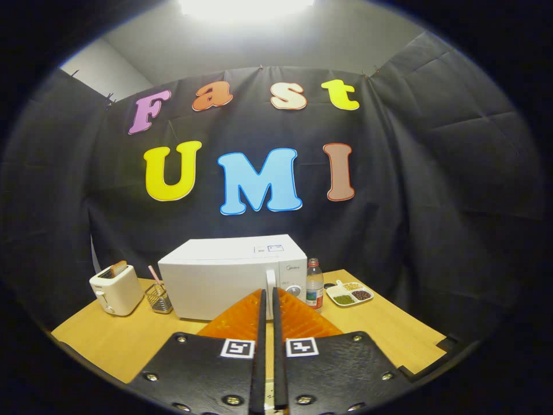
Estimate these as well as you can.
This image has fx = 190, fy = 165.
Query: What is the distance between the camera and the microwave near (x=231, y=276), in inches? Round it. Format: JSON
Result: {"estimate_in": 17}
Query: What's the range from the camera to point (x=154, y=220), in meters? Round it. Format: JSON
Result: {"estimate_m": 0.75}
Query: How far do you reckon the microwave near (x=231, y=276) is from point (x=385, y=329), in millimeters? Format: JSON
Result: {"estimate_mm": 466}
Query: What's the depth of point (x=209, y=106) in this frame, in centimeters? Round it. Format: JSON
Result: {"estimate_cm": 80}
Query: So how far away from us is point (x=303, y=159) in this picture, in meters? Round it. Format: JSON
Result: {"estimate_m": 0.80}
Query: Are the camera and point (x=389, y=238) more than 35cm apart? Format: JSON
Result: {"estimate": true}
